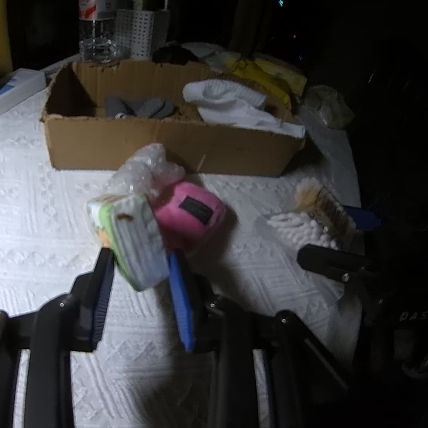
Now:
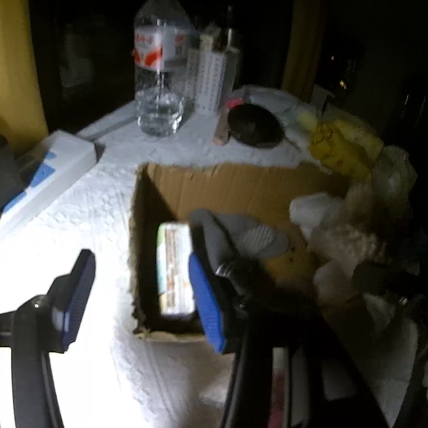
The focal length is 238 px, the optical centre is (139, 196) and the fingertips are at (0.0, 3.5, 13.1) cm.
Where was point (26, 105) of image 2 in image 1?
out of view
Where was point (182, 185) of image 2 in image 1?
[97, 78]
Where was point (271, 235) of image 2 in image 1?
[161, 103]
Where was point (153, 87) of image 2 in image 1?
[91, 34]
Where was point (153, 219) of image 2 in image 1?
[78, 105]
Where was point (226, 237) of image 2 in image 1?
[128, 108]
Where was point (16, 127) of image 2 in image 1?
out of view
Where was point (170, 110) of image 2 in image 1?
[105, 51]
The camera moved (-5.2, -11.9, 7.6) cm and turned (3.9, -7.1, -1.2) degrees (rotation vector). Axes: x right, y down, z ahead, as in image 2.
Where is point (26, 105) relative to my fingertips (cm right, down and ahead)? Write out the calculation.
Same point in image 1: out of view, so can't triangulate
Depth ~ 22.7 cm
Right of the camera ~ -12.4 cm
Down from the camera ~ -10.0 cm
From the fingertips = (right, down, depth) - fingertips = (-12.4, -10.0, 22.7) - (0.0, 3.5, 13.1) = (-12.4, -13.5, 9.6) cm
Between the fingers? no
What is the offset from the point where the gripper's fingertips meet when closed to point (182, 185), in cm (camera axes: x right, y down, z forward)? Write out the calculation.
Same point in image 1: (97, 78)
Lens distortion: too large to triangulate
Depth ~ 20.1 cm
Right of the camera = (x - centre x) * depth / focal length = (182 - 139) * 20.1 / 238 = 3.6 cm
Down from the camera = (y - centre y) * depth / focal length = (185 - 196) * 20.1 / 238 = -0.9 cm
From the fingertips = (right, down, depth) - fingertips = (3.6, -0.9, 20.1) - (0.0, 3.5, 13.1) = (3.6, -4.4, 7.0) cm
Between the fingers? no
